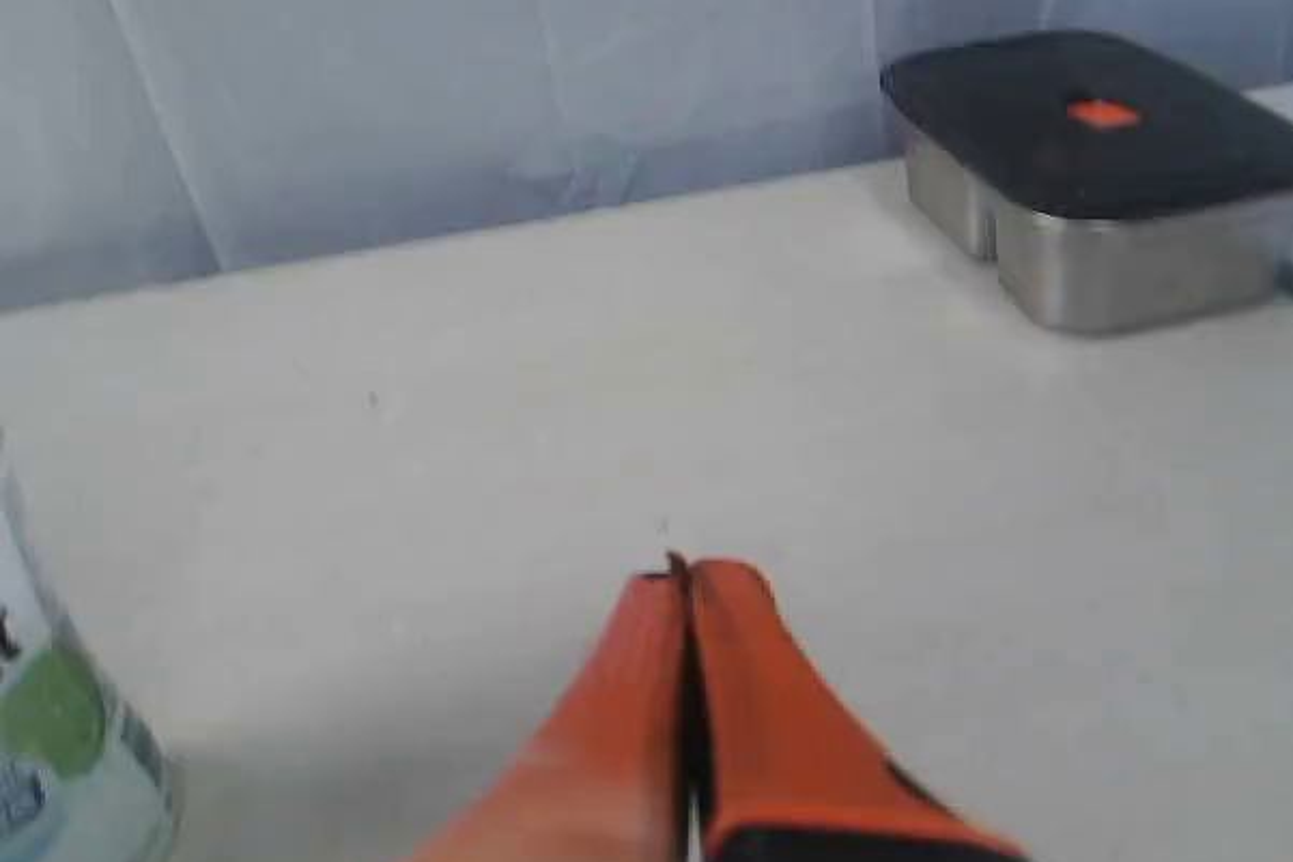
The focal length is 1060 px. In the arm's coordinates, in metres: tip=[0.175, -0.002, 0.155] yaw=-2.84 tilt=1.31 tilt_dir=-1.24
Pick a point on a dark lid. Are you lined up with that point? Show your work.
Dark lid: pixel (1109, 175)
Where the gripper would land if lowered vertically: below the image
Error right in the image ≈ 0.182 m
Error up in the image ≈ 0.361 m
Image right, in the arm's axes = (cos(yaw), sin(yaw)) = (cos(-2.84), sin(-2.84)) = (-0.955, -0.297)
Image up, in the arm's axes = (-sin(yaw), cos(yaw)) = (0.297, -0.955)
Move = error right × image right + error up × image up = 0.182 × (-0.955, -0.297) + 0.361 × (0.297, -0.955) = (-0.067, -0.399) m
Goal = tip + move = (0.175, -0.002) + (-0.067, -0.399) = (0.108, -0.401) m
Distance to move = √((-0.067)² + (-0.399)²) = 0.405 m
Lined up (within 0.02 m)? 0.405 ≥ 0.02, so no
